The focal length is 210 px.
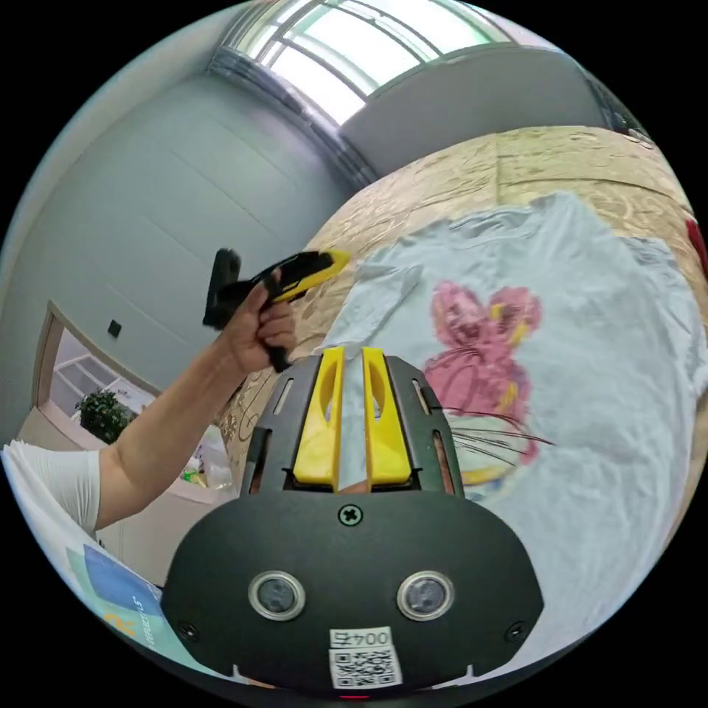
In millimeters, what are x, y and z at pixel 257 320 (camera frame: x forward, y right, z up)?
(212, -109, 43)

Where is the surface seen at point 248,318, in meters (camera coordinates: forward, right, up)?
(0.206, -0.116, 0.045)

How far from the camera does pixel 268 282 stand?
198 mm

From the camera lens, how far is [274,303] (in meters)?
0.212

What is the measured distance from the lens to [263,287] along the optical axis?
19.8cm

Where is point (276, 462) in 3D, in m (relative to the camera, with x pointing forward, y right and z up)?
(0.062, -0.027, -0.035)

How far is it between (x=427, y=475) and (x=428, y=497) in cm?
1.2

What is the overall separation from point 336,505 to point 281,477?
0.072 ft

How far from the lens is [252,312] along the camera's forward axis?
0.205 m

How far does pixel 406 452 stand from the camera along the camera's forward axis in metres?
0.067

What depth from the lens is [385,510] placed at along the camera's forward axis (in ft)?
0.149

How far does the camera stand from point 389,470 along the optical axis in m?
0.062

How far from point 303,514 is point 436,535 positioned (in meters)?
0.035

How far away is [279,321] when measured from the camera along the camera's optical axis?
8.67 inches

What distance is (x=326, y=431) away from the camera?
74 millimetres
